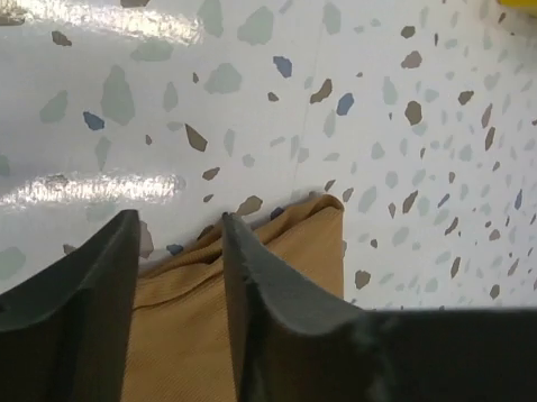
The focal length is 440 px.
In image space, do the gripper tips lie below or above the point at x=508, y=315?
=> above
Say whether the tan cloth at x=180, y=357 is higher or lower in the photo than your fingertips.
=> lower
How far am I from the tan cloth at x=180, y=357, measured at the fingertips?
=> about 12.3 centimeters
